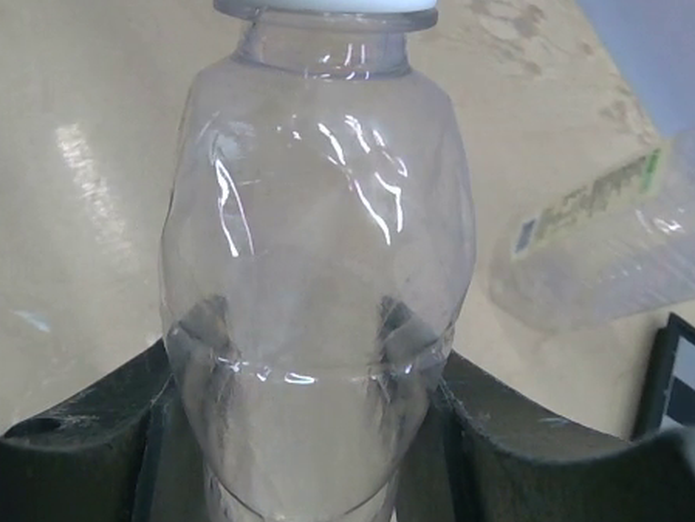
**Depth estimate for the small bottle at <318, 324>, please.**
0.081m

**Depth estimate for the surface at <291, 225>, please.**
0.081m

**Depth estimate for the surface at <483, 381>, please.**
0.095m

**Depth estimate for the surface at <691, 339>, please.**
0.523m

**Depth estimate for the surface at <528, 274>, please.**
0.450m

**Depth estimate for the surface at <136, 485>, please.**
0.064m

